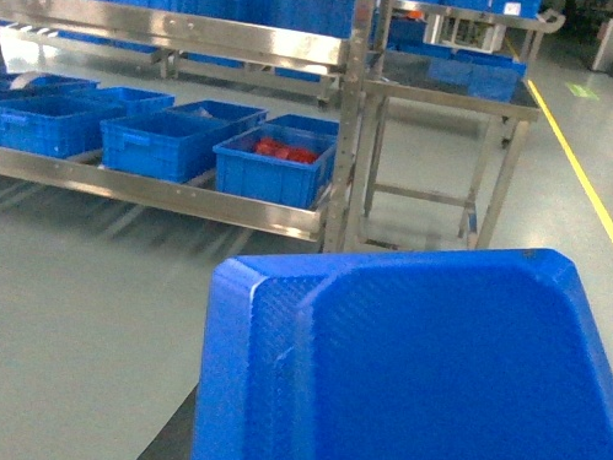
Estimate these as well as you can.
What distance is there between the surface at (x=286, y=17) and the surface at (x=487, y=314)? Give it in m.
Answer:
About 1.961 meters, straight-line.
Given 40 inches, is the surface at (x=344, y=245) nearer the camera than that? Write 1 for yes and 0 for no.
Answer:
0
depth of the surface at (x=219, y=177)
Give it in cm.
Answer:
Close to 170.6 centimeters.
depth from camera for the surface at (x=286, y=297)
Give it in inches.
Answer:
2.7 inches.
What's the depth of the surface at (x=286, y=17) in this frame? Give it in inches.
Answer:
73.0 inches, roughly.
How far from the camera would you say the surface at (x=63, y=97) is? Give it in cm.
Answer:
Somewhere near 217.1 centimeters.
